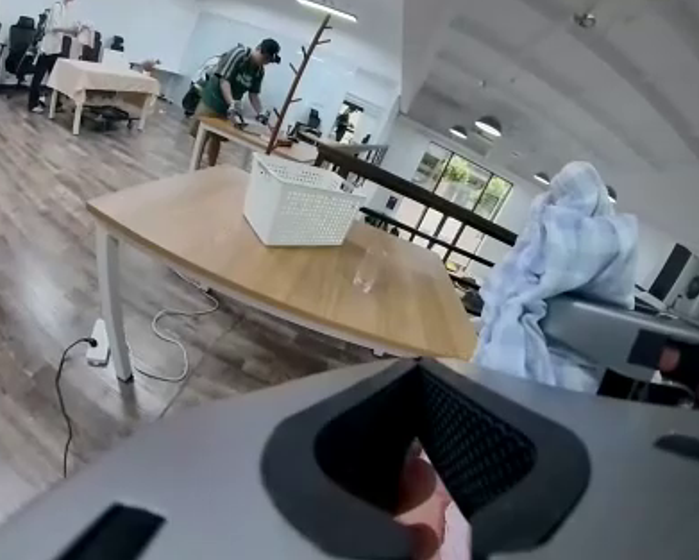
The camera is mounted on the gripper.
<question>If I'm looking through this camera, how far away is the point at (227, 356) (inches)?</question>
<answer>53.3 inches.</answer>
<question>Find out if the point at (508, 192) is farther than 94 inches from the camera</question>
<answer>Yes.</answer>
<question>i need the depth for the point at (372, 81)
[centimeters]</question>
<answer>455.0 centimeters.</answer>
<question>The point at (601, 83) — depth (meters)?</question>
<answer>2.142 meters.</answer>
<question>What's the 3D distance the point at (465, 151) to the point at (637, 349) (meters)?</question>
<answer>6.352 meters.</answer>
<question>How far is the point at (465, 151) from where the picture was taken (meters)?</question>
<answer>5.187 meters.</answer>
